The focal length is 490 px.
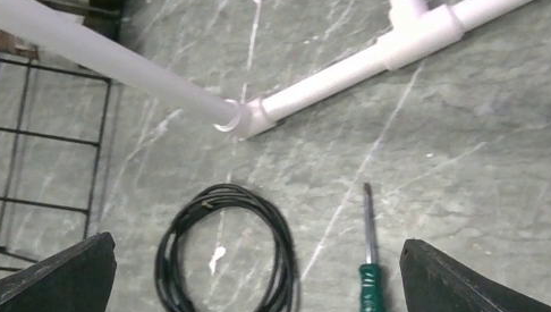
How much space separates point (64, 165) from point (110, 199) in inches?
4.46

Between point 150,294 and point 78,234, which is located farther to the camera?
point 78,234

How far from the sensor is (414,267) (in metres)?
0.133

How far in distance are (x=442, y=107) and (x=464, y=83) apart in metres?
0.027

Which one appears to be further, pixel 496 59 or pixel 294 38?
pixel 294 38

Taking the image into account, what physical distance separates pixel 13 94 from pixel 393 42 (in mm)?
624

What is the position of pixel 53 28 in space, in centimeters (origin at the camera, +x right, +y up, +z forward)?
(-14.2, 8.1, 31.7)

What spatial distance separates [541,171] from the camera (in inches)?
15.23

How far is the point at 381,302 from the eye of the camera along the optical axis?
0.413 m

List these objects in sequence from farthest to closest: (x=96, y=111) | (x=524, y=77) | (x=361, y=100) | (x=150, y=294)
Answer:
(x=96, y=111) → (x=150, y=294) → (x=361, y=100) → (x=524, y=77)

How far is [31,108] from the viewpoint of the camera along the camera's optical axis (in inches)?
29.57

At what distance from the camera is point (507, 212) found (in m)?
0.393

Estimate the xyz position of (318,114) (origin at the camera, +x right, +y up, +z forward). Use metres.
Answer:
(0.043, 0.042, 0.499)

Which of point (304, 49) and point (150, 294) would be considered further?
point (150, 294)

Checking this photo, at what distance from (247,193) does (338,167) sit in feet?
0.322

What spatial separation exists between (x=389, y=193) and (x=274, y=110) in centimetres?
14.0

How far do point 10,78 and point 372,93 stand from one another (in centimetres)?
61.6

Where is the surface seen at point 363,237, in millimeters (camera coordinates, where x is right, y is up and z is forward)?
(81, -75, 449)

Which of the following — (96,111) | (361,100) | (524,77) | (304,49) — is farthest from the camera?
(96,111)

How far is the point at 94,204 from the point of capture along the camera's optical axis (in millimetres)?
638

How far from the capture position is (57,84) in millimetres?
729

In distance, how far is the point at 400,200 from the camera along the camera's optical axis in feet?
1.440

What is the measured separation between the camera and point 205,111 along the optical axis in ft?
1.501
